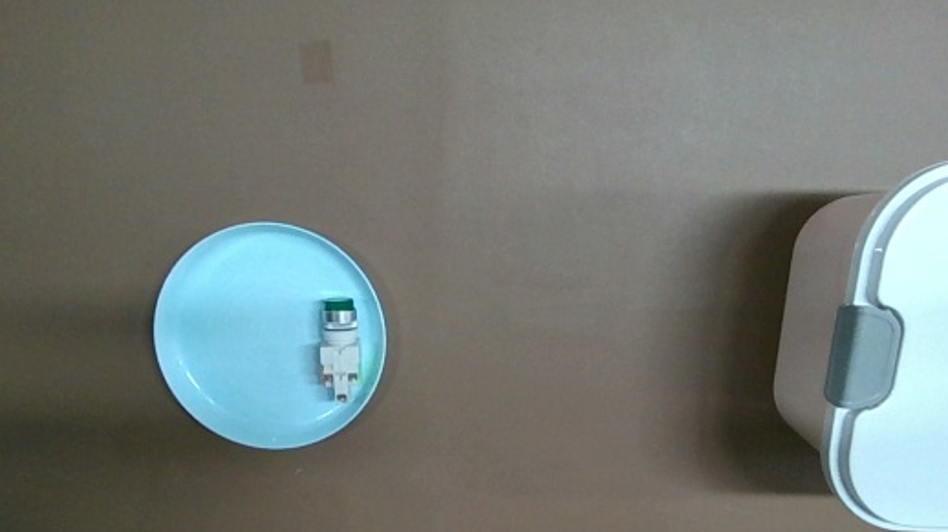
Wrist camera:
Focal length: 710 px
| the light blue plate real width (cm) | 18.6 |
| the light blue plate depth (from camera) (cm) | 57.9 |
| distant one of the small white-and-green component, the white box | small white-and-green component |
